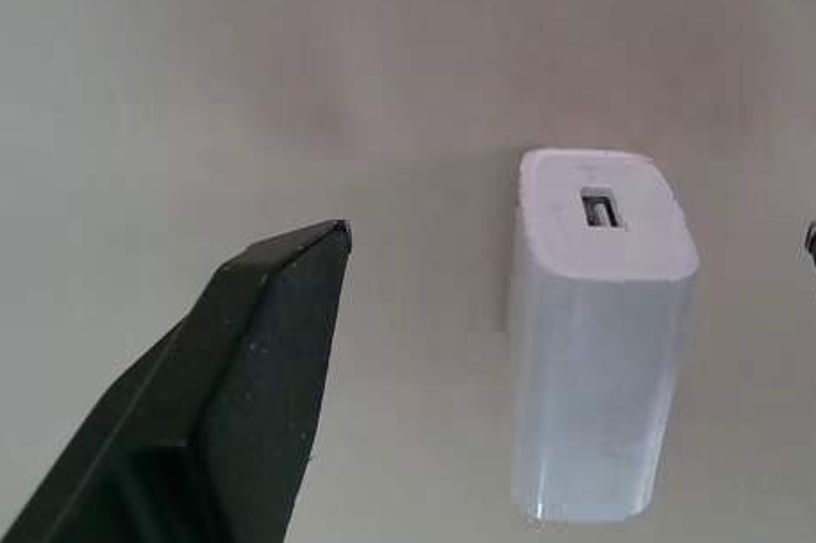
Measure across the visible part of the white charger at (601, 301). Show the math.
Actual span ~ 5.7 cm
Endpoints: (581, 520), (615, 152)
Span in the image = sqrt((615 - 581)**2 + (520 - 152)**2) = 370 px
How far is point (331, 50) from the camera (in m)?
0.11
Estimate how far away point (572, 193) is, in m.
0.10
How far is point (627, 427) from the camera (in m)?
0.10
